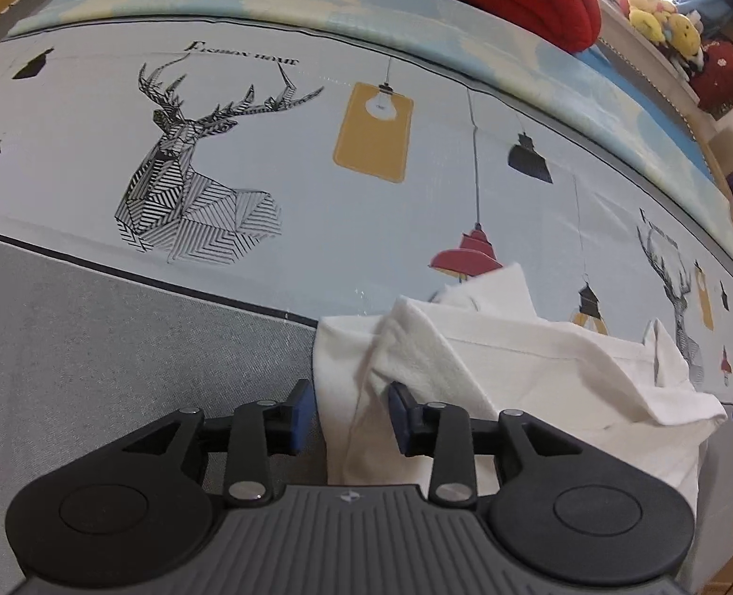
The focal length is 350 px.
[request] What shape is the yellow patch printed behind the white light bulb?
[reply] A rounded rectangle
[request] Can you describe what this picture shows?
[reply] A black two-fingered gripper is over a crumpled white cloth lying on a grey and white surface printed with deer and hanging lamps.
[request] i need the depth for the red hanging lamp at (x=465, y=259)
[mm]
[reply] The camera is separated from the red hanging lamp at (x=465, y=259) by 266mm.
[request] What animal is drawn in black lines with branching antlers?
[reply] A deer
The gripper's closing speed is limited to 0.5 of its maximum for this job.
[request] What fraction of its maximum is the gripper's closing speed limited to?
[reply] The closing speed is limited to 0.5 of its maximum.
